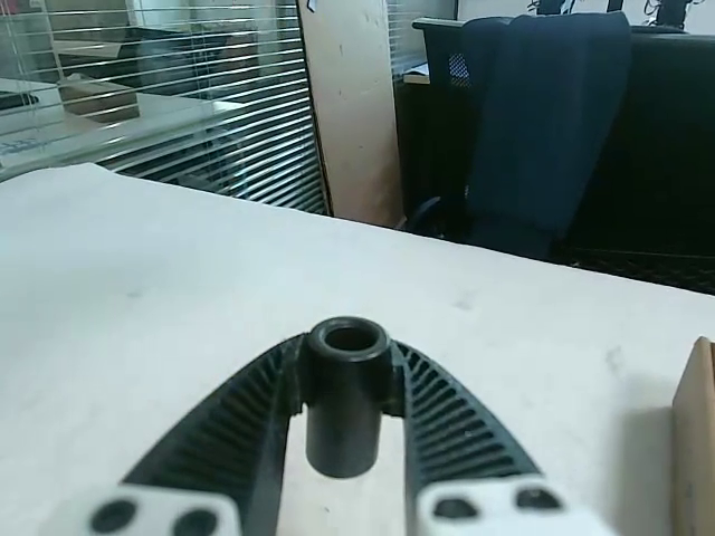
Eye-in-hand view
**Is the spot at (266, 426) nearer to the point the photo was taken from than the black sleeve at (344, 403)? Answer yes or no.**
yes

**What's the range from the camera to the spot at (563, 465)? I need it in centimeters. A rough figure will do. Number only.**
26

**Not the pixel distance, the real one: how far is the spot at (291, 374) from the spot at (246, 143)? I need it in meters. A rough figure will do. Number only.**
1.12

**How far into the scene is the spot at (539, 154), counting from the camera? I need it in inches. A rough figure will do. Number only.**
19

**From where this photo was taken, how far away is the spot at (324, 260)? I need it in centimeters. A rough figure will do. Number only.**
46

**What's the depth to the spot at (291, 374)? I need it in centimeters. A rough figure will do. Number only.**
12

